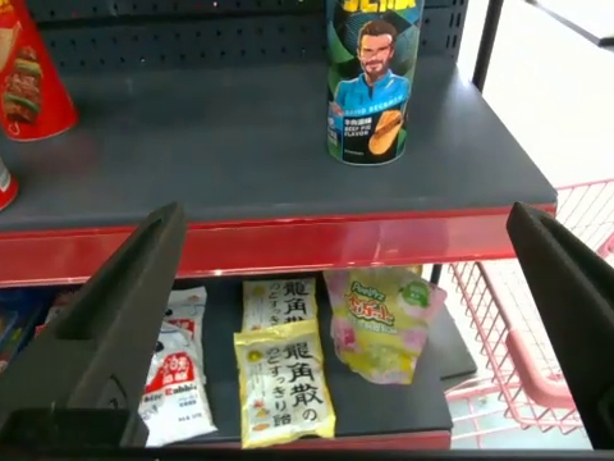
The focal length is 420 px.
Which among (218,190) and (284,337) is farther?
(284,337)

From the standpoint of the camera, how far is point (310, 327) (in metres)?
0.66

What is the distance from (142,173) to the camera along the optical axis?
0.35 meters

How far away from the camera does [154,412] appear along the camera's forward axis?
1.880 feet

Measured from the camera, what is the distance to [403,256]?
0.33 metres

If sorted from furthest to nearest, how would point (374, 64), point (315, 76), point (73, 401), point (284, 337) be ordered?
point (284, 337) → point (315, 76) → point (374, 64) → point (73, 401)

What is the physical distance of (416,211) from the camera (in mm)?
309

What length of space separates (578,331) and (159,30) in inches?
21.08

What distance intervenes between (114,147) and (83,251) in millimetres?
113

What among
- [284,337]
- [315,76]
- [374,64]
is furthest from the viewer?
[284,337]

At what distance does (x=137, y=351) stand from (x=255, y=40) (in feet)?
1.60

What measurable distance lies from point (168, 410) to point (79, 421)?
0.58 meters

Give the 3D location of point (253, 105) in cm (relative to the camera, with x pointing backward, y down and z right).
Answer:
(-43.5, -12.9, -5.5)

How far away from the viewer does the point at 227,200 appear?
321mm

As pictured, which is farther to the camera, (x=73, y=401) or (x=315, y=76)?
(x=315, y=76)

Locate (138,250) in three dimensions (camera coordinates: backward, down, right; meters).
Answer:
(-0.098, 0.005, -0.039)

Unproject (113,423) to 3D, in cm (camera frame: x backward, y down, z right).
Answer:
(-6.2, 2.9, -2.9)

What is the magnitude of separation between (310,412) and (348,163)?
0.39 metres

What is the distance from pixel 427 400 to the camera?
59.0 centimetres

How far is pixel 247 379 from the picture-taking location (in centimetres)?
61.2

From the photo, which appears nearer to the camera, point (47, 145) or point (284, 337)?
point (47, 145)

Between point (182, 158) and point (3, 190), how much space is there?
13.4 cm

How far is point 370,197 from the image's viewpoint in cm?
31.5
